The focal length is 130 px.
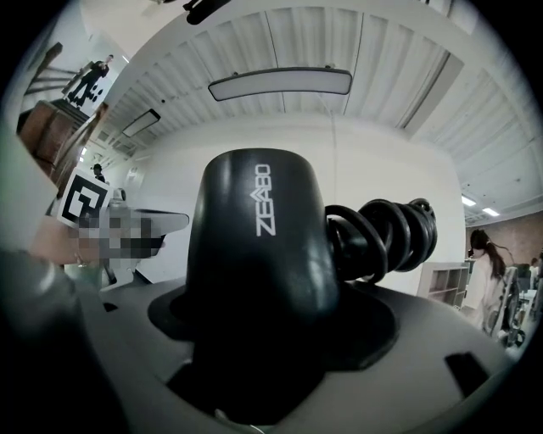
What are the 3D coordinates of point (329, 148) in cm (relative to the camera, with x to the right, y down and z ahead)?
(59.3, -65.8, 115.7)

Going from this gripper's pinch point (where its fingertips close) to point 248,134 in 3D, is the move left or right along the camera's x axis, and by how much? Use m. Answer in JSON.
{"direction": "left", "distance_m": 0.273}

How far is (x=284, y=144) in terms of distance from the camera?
1.27m

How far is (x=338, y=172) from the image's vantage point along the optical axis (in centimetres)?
109.2

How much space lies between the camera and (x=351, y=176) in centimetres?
105.9

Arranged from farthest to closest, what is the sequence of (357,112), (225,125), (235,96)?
(225,125) > (357,112) > (235,96)

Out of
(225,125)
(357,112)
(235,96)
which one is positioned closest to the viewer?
(235,96)

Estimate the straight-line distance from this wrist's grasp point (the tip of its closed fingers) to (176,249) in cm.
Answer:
166.9

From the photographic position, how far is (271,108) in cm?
135.6

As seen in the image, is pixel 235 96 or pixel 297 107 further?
pixel 297 107

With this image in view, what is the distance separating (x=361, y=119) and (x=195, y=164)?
2.15 meters

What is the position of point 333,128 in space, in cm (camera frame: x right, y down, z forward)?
(70.0, -95.1, 119.4)

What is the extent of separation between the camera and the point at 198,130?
163.1 cm

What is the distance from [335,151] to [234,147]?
3.691 feet

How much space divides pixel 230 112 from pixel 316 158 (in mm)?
1370

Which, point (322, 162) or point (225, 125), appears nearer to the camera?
point (322, 162)

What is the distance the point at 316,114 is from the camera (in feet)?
4.19

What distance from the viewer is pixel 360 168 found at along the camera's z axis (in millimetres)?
1056

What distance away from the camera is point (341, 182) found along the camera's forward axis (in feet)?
3.51

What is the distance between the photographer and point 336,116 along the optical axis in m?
1.22

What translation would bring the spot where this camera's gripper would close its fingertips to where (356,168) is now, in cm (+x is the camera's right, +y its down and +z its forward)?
(83.0, -48.7, 95.6)

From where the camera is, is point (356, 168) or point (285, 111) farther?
point (285, 111)

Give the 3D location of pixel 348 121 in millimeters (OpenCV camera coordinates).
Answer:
(902, -1076, 1176)

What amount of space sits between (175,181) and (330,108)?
2195mm

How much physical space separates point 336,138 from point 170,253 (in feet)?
7.65

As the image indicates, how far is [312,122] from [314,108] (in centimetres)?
22.1

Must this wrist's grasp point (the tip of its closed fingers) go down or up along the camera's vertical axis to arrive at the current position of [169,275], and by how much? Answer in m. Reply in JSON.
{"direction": "down", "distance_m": 0.717}
